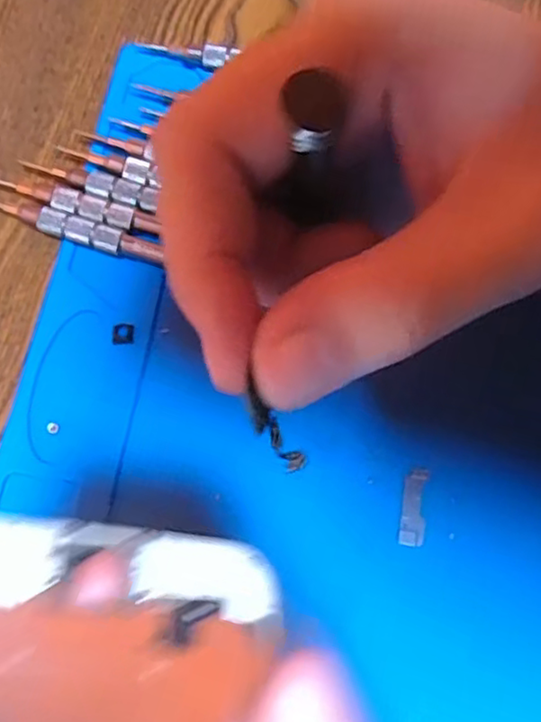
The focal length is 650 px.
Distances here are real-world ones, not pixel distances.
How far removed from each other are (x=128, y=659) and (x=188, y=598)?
1.6 cm

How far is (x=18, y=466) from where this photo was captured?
0.731 ft

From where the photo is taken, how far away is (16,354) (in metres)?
0.24

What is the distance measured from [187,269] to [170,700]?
0.234ft

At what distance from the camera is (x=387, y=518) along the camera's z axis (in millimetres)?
214

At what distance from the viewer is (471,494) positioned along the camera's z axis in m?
0.22

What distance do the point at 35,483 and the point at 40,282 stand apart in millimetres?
79

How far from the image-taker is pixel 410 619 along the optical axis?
20.7cm

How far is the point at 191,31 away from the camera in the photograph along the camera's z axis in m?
0.30

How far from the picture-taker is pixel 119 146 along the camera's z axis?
26.4cm

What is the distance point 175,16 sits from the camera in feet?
0.99

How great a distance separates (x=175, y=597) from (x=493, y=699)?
140mm

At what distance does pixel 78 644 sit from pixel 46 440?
133 millimetres

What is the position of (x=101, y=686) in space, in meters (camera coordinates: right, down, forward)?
(-0.026, 0.050, 0.100)

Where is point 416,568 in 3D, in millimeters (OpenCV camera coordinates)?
(48, 68, 211)

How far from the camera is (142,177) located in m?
0.26

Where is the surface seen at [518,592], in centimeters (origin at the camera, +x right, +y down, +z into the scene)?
(8.2, 7.6, 21.2)
